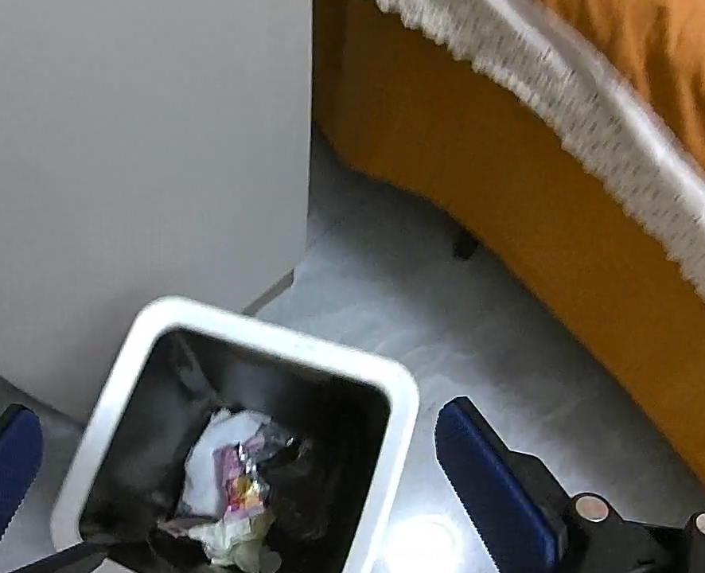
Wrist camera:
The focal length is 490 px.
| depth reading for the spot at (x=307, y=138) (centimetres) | 41.0 |
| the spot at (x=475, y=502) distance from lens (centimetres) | 9.5 |
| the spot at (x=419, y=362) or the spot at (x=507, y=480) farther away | spot at (x=419, y=362) |
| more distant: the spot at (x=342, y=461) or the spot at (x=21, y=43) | spot at (x=342, y=461) |
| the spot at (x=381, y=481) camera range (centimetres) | 29.8 |
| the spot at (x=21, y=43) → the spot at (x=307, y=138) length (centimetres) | 27.2 |
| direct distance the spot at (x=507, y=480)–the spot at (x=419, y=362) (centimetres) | 56.9 |
